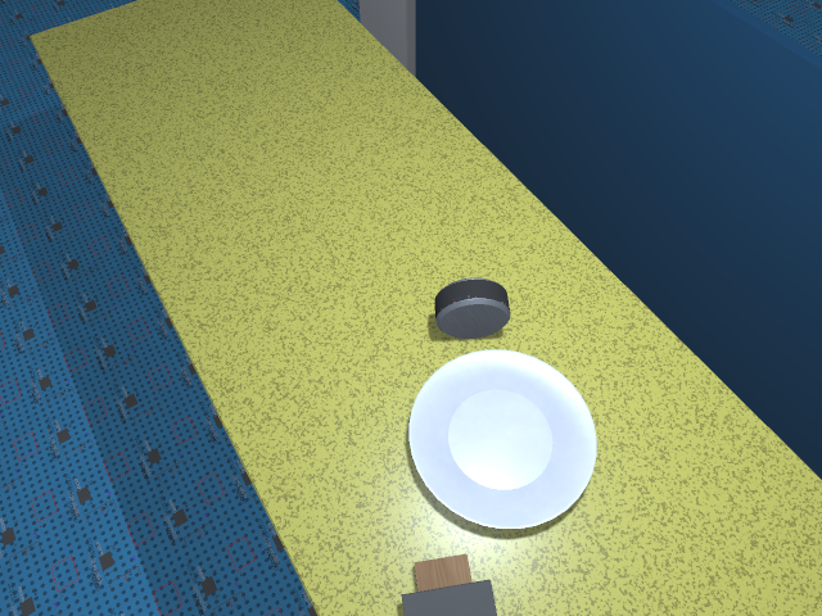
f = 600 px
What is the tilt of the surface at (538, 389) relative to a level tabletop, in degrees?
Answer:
23
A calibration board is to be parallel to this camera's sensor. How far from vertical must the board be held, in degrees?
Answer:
58
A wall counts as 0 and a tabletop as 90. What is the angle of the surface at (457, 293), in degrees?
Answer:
63
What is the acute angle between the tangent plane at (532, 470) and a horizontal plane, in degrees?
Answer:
0
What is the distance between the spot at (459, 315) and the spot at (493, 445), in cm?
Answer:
14.7
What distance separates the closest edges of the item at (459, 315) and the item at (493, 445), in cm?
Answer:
2.5
